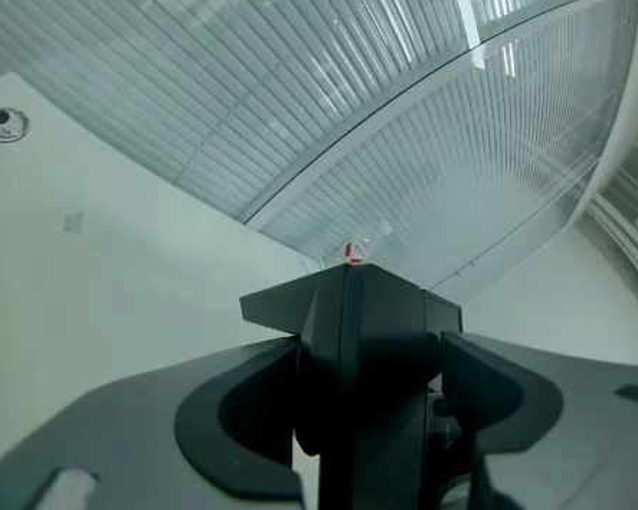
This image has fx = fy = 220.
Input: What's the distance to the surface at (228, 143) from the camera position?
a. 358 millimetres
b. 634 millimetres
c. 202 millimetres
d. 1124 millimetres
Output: a
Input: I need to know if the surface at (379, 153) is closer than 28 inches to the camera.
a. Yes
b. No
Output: a
